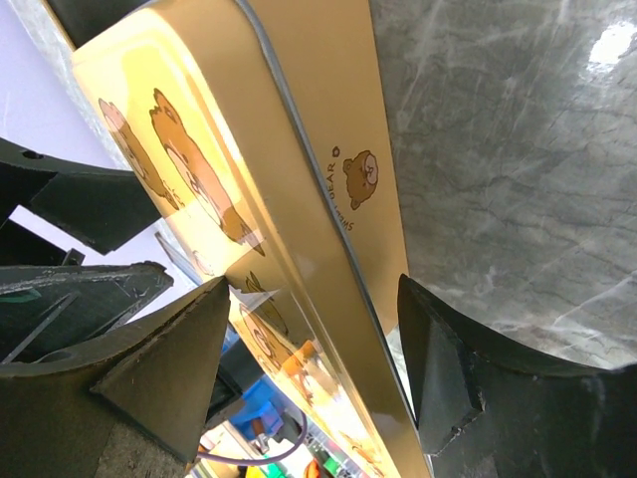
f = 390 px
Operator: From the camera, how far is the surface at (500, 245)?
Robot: 0.127 m
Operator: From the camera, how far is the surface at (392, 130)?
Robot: 0.130 m
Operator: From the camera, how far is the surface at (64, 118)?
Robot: 0.515 m
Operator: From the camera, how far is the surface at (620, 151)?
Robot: 0.084 m
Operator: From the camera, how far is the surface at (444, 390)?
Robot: 0.088 m
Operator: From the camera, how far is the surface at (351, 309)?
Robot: 0.110 m
